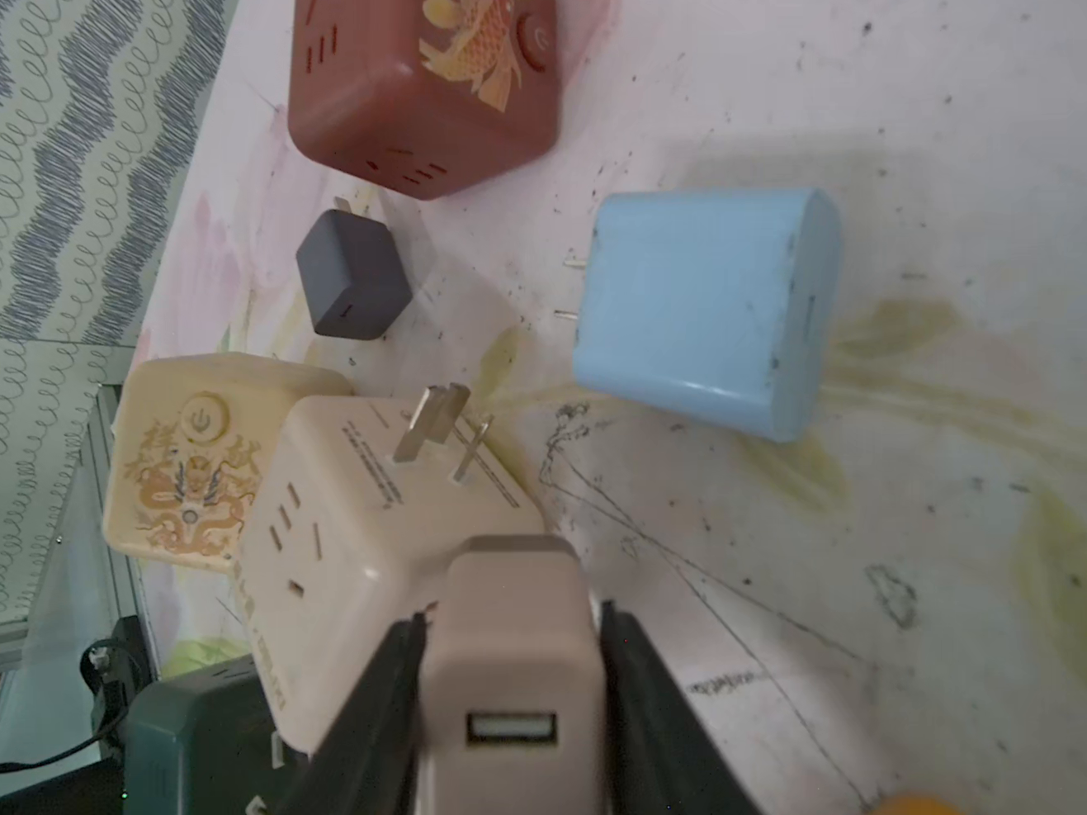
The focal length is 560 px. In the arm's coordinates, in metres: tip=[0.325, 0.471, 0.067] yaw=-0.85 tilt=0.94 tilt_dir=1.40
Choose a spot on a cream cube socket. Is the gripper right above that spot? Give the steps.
Cream cube socket: pixel (354, 533)
Spot straight below the gripper: (643, 599)
Offset right in the image ~ -0.036 m
Offset up in the image ~ 0.015 m
Image right, in the arm's axes = (cos(yaw), sin(yaw)) = (cos(-0.85), sin(-0.85)) = (0.660, -0.751)
Image up, in the arm's axes = (-sin(yaw), cos(yaw)) = (0.751, 0.660)
Move = offset right * image right + offset up * image up = -0.036 * (0.660, -0.751) + 0.015 * (0.751, 0.660) = (-0.012, 0.037) m
Goal = tip + move = (0.325, 0.471) + (-0.012, 0.037) = (0.313, 0.508) m
Length of the move = sqrt((-0.012)**2 + 0.037**2) = 0.039 m
Lined up (within 0.02 m)? 0.039 >= 0.02, so no
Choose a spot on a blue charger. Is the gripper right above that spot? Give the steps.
Blue charger: pixel (707, 308)
Spot straight below the gripper: (643, 599)
Offset right in the image ~ 0.031 m
Offset up in the image ~ 0.055 m
Image right, in the arm's axes = (cos(yaw), sin(yaw)) = (cos(-0.85), sin(-0.85)) = (0.660, -0.751)
Image up, in the arm's axes = (-sin(yaw), cos(yaw)) = (0.751, 0.660)
Move = offset right * image right + offset up * image up = 0.031 * (0.660, -0.751) + 0.055 * (0.751, 0.660) = (0.062, 0.013) m
Goal = tip + move = (0.325, 0.471) + (0.062, 0.013) = (0.387, 0.484) m
Length of the move = sqrt(0.062**2 + 0.013**2) = 0.063 m
Lined up (within 0.02 m)? 0.063 >= 0.02, so no
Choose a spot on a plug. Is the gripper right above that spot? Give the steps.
Plug: pixel (513, 661)
Spot straight below the gripper: (643, 599)
Offset right in the image ~ 0.012 m, after correcting for the viewing angle (in raw pixels, the point is left of the landing spot)
Offset up in the image ~ 0.003 m
Image right, in the arm's axes = (cos(yaw), sin(yaw)) = (cos(-0.85), sin(-0.85)) = (0.660, -0.751)
Image up, in the arm's axes = (-sin(yaw), cos(yaw)) = (0.751, 0.660)
Move = offset right * image right + offset up * image up = 0.012 * (0.660, -0.751) + 0.003 * (0.751, 0.660) = (0.010, -0.007) m
Goal = tip + move = (0.325, 0.471) + (0.010, -0.007) = (0.335, 0.464) m
Length of the move = sqrt(0.010**2 + (-0.007)**2) = 0.012 m
Lined up (within 0.02 m)? 0.012 < 0.02, so yes
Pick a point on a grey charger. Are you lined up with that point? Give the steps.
Grey charger: pixel (352, 283)
Spot straight below the gripper: (643, 599)
Offset right in the image ~ -0.089 m
Offset up in the image ~ 0.084 m
Image right, in the arm's axes = (cos(yaw), sin(yaw)) = (cos(-0.85), sin(-0.85)) = (0.660, -0.751)
Image up, in the arm's axes = (-sin(yaw), cos(yaw)) = (0.751, 0.660)
Move = offset right * image right + offset up * image up = -0.089 * (0.660, -0.751) + 0.084 * (0.751, 0.660) = (0.004, 0.122) m
Goal = tip + move = (0.325, 0.471) + (0.004, 0.122) = (0.329, 0.593) m
Length of the move = sqrt(0.004**2 + 0.122**2) = 0.122 m
Lined up (within 0.02 m)? 0.122 >= 0.02, so no
